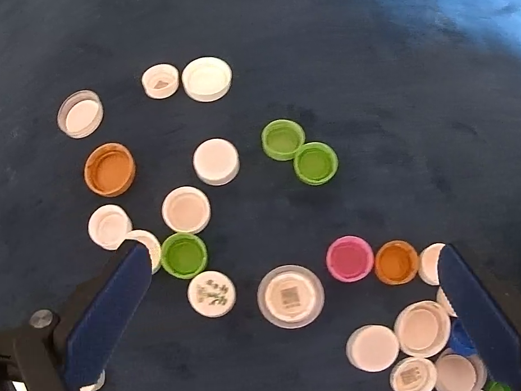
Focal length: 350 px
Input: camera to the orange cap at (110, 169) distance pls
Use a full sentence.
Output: The photo places the orange cap at (110, 169) at a depth of 23.2 cm.
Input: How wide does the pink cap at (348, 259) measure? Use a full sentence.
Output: The span of the pink cap at (348, 259) from edge to edge is 3.2 cm.
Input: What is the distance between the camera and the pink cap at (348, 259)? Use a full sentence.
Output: The camera is separated from the pink cap at (348, 259) by 21.9 cm.
